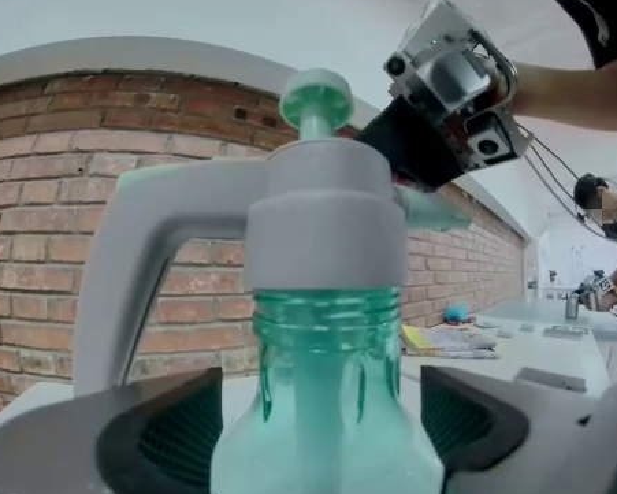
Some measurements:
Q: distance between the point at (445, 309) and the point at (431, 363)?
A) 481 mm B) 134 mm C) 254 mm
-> A
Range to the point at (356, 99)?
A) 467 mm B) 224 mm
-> A
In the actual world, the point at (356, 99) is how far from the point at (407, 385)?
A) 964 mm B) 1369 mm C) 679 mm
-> C
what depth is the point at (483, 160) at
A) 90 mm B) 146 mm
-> B
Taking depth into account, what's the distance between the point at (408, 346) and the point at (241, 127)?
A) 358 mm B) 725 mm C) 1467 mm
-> B
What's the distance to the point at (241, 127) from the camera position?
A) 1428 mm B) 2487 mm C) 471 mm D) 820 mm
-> C
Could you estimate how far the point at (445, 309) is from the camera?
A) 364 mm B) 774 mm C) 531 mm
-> B
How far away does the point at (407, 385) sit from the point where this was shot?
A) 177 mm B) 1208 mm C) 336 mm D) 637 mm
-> C
